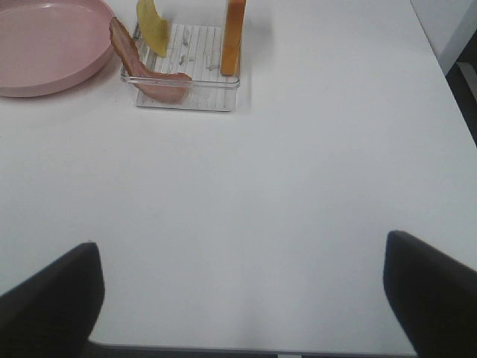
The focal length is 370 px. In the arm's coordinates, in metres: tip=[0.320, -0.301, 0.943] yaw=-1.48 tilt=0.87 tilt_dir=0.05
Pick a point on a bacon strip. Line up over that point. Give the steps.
Bacon strip: pixel (123, 44)
Where the gripper would land: (218, 329)
Gap right in the image ≈ -0.112 m
Gap up in the image ≈ 0.283 m
Image right, in the arm's axes = (cos(yaw), sin(yaw)) = (cos(-1.48), sin(-1.48)) = (0.091, -0.996)
Image up, in the arm's axes = (-sin(yaw), cos(yaw)) = (0.996, 0.091)
Move = gap right * image right + gap up * image up = -0.112 * (0.091, -0.996) + 0.283 * (0.996, 0.091) = (0.272, 0.137) m
New position = tip + move = (0.320, -0.301) + (0.272, 0.137) = (0.592, -0.164) m
Length of the move = sqrt(0.272^2 + 0.137^2) = 0.305 m
Lined up before moving (within 0.02 m)? 0.305 >= 0.02, so no
